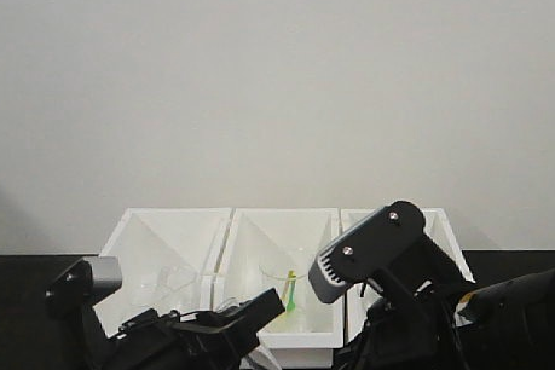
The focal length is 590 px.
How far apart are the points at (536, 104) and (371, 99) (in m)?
0.248
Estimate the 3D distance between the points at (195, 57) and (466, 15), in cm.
38.8
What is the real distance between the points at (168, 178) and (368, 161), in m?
0.312
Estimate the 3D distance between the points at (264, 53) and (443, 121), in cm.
28.3
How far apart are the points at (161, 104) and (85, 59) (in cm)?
12.3
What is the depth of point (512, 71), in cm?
87.0
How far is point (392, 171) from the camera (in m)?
0.929
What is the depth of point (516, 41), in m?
0.855
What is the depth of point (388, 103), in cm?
88.3
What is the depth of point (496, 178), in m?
0.935
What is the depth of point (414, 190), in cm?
94.2
